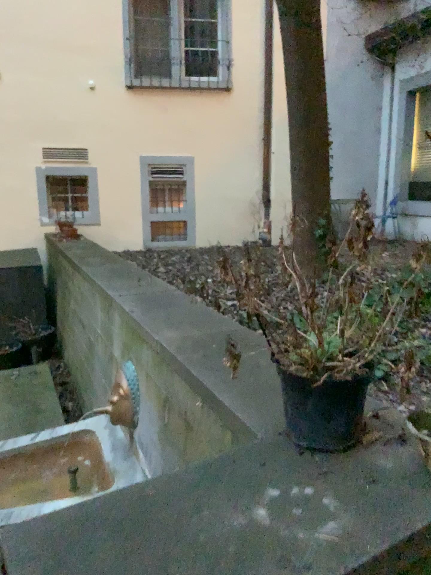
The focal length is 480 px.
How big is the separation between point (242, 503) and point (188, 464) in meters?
0.80

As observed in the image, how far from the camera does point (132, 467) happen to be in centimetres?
262

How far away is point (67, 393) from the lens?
445cm

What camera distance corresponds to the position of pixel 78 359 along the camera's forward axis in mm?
4492

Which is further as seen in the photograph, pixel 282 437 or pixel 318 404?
pixel 282 437

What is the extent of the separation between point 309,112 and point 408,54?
0.92 meters

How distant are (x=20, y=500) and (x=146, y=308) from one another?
1.21 meters

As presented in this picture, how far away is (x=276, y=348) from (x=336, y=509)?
0.45m

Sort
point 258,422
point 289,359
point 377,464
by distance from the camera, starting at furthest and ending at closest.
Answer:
point 258,422, point 289,359, point 377,464

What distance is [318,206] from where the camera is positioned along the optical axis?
4.14m

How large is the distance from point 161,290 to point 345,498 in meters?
2.28

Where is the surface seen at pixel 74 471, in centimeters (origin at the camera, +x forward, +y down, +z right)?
(275, 109, -81)

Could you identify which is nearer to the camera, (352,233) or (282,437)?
(352,233)

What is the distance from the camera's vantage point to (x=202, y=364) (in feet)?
6.44

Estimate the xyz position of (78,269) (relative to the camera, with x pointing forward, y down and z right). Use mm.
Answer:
(4336, -105, -1228)

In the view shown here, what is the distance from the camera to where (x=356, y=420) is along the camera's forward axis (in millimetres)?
1338

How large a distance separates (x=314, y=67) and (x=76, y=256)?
2748mm

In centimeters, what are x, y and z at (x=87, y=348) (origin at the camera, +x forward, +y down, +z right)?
(416, 58, -110)

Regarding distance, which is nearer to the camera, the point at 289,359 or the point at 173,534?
the point at 173,534

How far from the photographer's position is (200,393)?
180 cm

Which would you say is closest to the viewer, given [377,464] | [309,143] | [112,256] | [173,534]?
[173,534]

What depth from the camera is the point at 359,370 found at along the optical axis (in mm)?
1307

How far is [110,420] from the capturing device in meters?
2.90
